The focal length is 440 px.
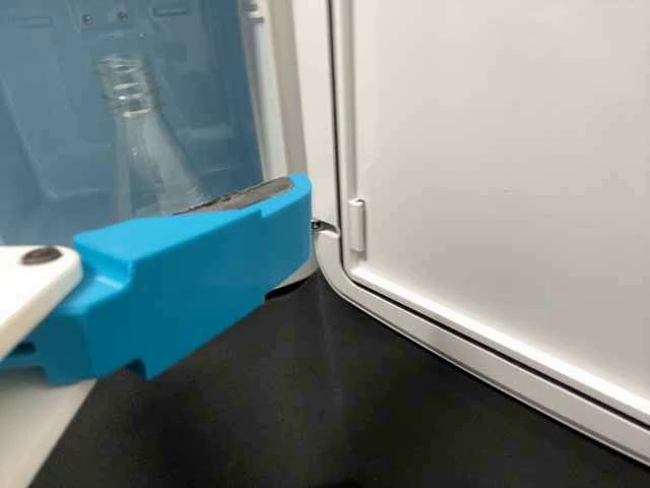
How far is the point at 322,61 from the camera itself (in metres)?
0.240

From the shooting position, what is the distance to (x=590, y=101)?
160 millimetres

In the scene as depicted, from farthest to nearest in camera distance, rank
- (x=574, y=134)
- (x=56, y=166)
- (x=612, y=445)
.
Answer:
(x=56, y=166) → (x=612, y=445) → (x=574, y=134)

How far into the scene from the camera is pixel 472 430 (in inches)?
8.74

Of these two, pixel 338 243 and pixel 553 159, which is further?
pixel 338 243

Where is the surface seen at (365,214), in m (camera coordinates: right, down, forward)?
(0.027, -0.019, 0.268)

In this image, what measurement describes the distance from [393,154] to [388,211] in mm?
35

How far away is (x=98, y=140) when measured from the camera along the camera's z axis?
1.422ft

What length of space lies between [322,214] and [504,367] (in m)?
0.140

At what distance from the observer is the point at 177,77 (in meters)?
0.428

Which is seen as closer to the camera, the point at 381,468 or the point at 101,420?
the point at 381,468

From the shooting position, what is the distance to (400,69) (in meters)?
0.212

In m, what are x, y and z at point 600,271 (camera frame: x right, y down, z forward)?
(0.113, 0.011, 0.180)

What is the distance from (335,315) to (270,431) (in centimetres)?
9.3

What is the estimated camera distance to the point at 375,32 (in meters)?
0.214

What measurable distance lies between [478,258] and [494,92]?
0.259 ft

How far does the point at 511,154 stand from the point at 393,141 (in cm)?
6.2

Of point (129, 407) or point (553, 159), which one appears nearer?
point (553, 159)

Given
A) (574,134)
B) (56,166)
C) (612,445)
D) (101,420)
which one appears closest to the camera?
(574,134)

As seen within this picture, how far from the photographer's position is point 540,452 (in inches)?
8.23

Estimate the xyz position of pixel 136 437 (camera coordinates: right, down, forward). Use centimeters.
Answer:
(-9.8, 10.2, 23.7)

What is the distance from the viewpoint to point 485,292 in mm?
224

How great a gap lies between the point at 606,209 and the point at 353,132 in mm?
130
